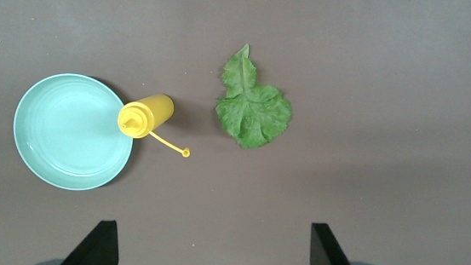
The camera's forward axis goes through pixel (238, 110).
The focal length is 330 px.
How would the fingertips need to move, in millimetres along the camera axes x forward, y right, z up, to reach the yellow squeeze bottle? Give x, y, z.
250, -109, 54
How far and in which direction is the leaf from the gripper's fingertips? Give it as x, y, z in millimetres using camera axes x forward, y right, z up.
391, 38, 54
